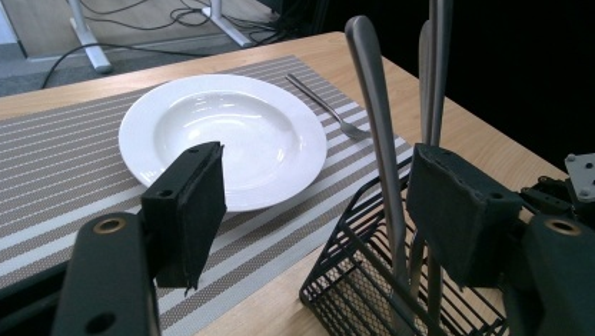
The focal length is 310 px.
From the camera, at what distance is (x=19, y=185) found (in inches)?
10.92

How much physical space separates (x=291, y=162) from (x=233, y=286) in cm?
13.8

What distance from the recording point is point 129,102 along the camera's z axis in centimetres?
38.0

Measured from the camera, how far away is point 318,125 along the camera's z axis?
36.1 cm

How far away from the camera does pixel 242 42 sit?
1.844 m

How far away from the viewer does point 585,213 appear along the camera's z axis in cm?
26.4

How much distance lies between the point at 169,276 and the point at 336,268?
0.211 metres

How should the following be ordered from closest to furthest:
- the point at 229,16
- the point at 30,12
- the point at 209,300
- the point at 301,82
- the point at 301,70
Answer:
the point at 209,300 < the point at 301,82 < the point at 301,70 < the point at 30,12 < the point at 229,16

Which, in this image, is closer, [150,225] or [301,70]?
[150,225]

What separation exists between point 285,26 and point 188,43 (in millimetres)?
624

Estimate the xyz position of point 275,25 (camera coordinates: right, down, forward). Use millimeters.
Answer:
(-148, -959, 2077)

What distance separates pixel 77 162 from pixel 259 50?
13.22 inches

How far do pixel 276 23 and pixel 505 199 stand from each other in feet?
7.302

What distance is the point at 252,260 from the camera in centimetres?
27.1

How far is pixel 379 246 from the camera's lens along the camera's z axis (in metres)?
0.301

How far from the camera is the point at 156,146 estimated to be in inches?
12.18

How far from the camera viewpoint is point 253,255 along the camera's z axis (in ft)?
0.900

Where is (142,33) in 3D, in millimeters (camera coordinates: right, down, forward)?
(-881, -764, 1753)

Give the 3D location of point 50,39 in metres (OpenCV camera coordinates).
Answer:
(-1.233, -0.644, 1.541)

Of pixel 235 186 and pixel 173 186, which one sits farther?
pixel 235 186

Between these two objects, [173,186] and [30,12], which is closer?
[173,186]

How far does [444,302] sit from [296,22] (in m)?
1.896

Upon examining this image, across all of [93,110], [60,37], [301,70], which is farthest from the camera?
[60,37]
